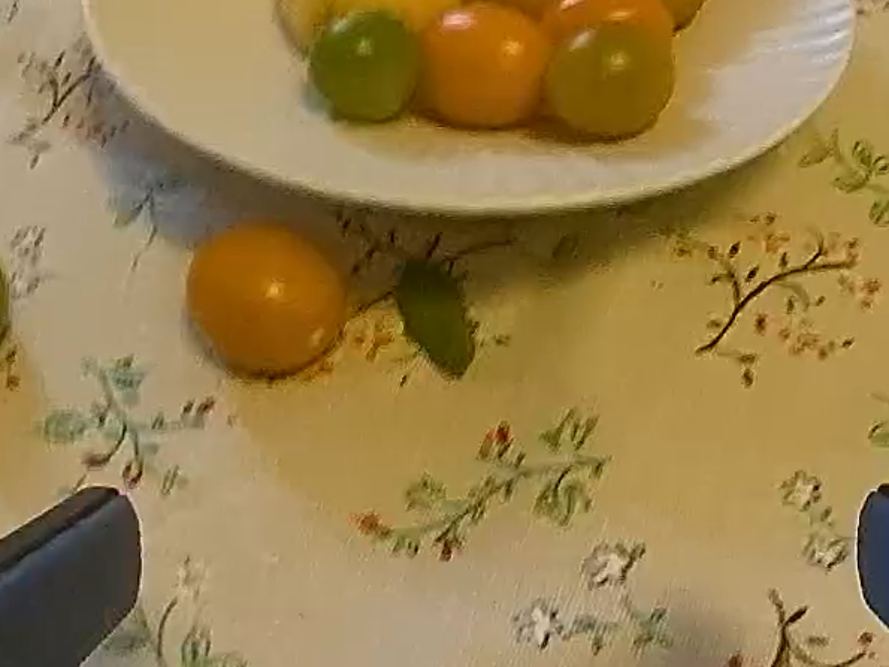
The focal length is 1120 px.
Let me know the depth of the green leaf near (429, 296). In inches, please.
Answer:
10.3 in.
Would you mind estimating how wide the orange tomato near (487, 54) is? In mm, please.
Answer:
31 mm.
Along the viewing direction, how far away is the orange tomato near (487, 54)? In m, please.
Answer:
0.274 m.
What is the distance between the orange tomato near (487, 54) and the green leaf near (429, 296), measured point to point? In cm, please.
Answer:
6.2 cm.
